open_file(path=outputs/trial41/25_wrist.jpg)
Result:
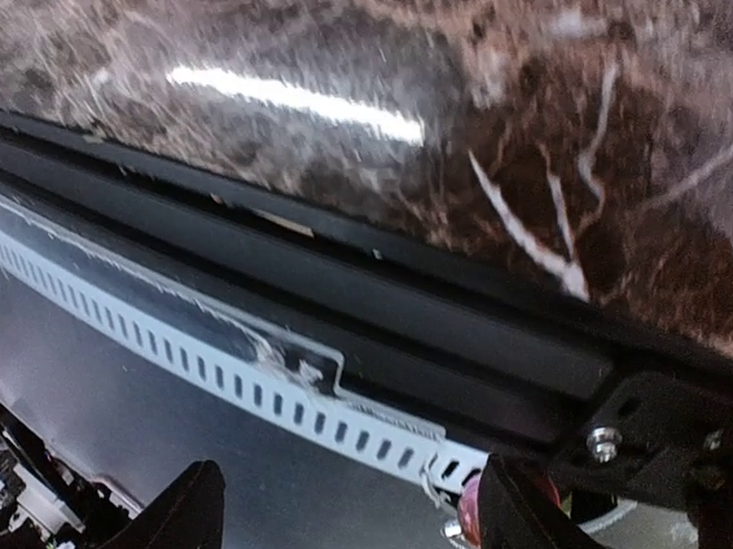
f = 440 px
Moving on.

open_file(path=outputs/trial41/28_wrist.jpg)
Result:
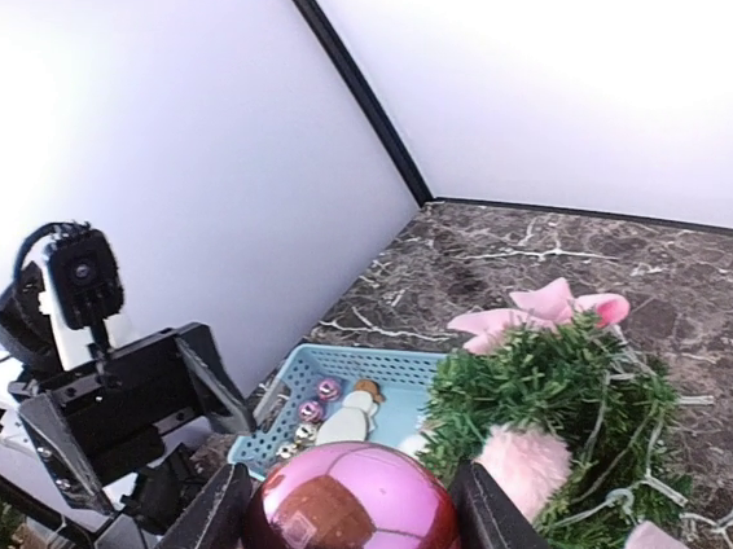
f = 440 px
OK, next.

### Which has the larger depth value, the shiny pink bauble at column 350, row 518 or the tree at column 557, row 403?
The tree.

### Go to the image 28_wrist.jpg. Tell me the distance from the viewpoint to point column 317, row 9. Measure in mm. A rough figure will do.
735 millimetres.

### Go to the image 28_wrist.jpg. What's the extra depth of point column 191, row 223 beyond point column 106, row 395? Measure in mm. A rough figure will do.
479 millimetres.

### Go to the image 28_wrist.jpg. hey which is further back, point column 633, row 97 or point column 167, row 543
Point column 633, row 97.

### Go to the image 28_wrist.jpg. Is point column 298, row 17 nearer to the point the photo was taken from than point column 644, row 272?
Nope.

